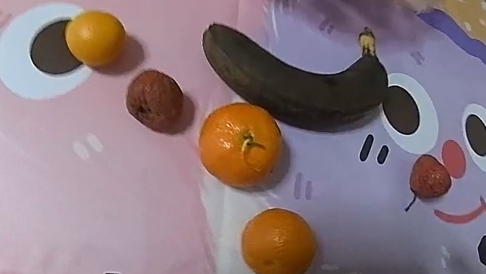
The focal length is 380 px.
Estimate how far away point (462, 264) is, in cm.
26.3
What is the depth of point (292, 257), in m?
0.188
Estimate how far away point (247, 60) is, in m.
0.210
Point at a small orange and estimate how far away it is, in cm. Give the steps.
Position in the image: (279, 247)
Edges: (245, 228), (312, 262)
Size in the image = sqrt((312 - 245)^2 + (262 - 228)^2) = 75 px
Real size: about 3.9 cm
Distance from the camera = focal length * real size / size in the image = 380 * 3.9 / 75 = 19.8 cm
